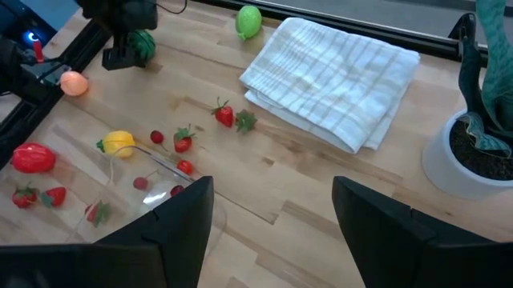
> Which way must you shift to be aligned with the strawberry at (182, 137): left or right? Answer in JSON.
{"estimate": "left"}
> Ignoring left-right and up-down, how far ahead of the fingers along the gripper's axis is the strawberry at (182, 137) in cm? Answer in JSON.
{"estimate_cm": 31.9}
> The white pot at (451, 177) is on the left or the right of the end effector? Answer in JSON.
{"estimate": "right"}
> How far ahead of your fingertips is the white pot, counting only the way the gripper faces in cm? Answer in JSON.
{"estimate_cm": 17.8}
